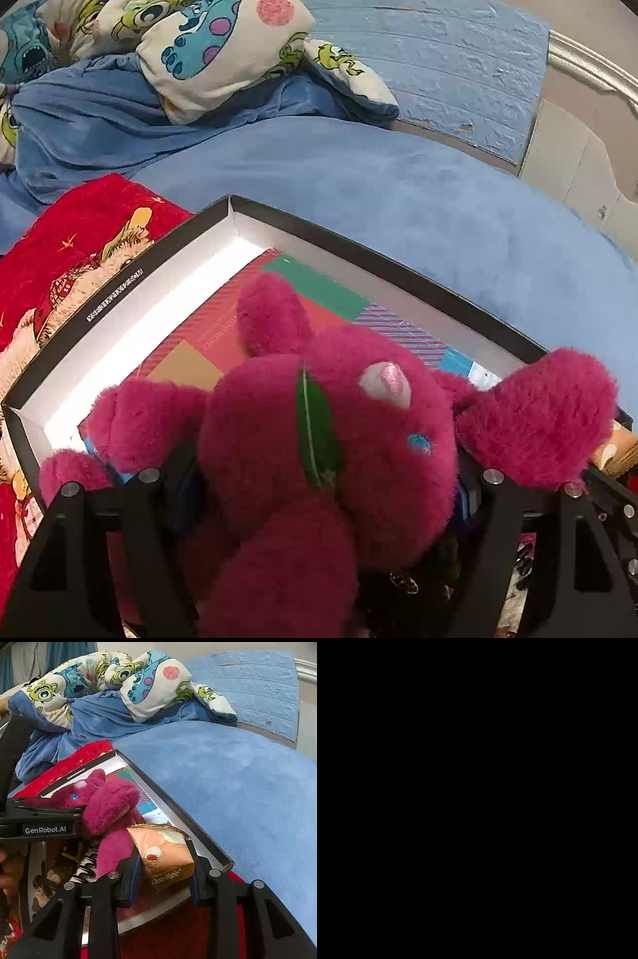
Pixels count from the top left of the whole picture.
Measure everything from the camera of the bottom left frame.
Input: Okay, the box at pixel (182, 822) versus the orange Choco Magic snack packet at pixel (165, 857): which one's closer to the camera? Answer in a sentence.
Output: The box at pixel (182, 822) and the orange Choco Magic snack packet at pixel (165, 857) differ in depth, and the closer of them is the orange Choco Magic snack packet.
Input: The blue bed at pixel (248, 793) — depth? I need it in inches. Answer in a sentence.
Output: In this image, the depth of the blue bed at pixel (248, 793) is roughly 7.7 inches.
Input: Report the depth value at the spring at pixel (87, 866). I need it in inches. Answer in a sentence.
Output: The estimated depth of the spring at pixel (87, 866) from the camera is 5.2 inches.
Input: is the camera less than 8 inches away from point (227, 851)
Return a boolean.
Output: true
Input: point (130, 798) or point (273, 809) nearer to camera
Answer in a sentence.
Output: Looking at point (130, 798) and point (273, 809), what sits nearer the lens is point (130, 798).
